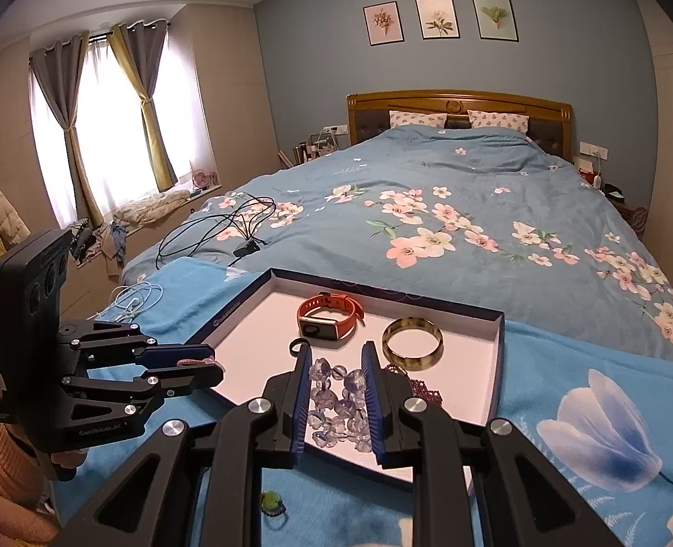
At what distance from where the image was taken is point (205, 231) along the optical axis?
88.1 cm

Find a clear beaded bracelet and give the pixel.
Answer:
[338, 407]

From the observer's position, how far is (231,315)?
0.328 metres

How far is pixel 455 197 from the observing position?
0.805 m

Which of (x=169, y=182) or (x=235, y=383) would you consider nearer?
(x=235, y=383)

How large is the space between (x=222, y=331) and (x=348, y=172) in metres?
0.920

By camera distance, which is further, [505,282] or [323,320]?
[505,282]

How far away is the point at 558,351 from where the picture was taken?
0.220m

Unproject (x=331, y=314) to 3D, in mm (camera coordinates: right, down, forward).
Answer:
(-6, 48, 331)

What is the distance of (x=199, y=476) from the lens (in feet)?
0.183

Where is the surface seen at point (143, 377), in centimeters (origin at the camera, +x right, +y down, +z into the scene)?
(-11.9, 6.3, 13.7)

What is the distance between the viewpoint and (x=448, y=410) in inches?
8.08

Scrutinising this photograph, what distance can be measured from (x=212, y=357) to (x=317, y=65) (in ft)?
8.923

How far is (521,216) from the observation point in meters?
0.723

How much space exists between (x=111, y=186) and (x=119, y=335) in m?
2.459

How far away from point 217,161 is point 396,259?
229.6cm

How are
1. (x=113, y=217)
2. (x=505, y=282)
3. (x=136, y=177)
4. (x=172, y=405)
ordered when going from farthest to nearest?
(x=136, y=177)
(x=113, y=217)
(x=505, y=282)
(x=172, y=405)

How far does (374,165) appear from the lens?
1104 mm
